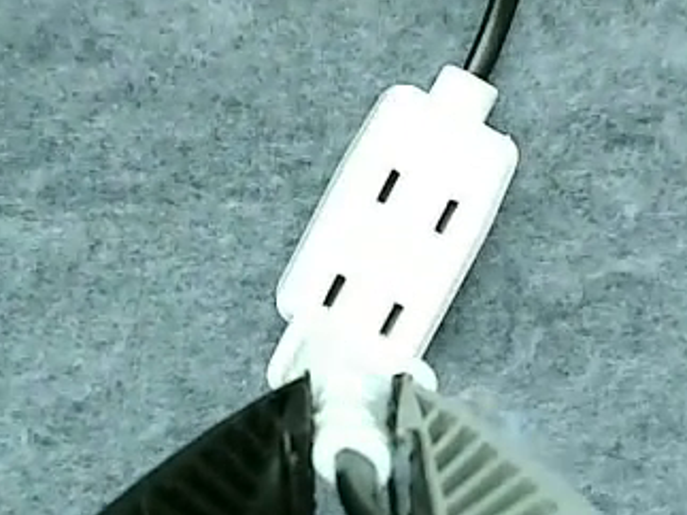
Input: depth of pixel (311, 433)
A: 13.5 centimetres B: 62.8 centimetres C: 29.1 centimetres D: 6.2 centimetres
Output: A
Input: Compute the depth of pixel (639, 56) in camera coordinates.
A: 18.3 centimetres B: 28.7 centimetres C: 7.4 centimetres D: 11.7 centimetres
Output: A
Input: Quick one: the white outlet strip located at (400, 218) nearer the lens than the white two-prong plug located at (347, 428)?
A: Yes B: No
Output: B
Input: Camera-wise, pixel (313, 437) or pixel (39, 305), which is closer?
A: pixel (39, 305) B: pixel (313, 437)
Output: B
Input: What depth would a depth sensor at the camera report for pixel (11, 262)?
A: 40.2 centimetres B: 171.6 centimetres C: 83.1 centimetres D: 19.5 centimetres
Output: D
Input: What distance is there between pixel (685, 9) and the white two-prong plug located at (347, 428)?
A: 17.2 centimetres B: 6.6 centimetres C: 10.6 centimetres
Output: C
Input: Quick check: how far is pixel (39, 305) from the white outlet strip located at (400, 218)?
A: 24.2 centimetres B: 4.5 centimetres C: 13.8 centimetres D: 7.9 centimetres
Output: D
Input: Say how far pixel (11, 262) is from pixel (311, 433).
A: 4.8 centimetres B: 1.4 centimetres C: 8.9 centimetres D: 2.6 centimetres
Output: C
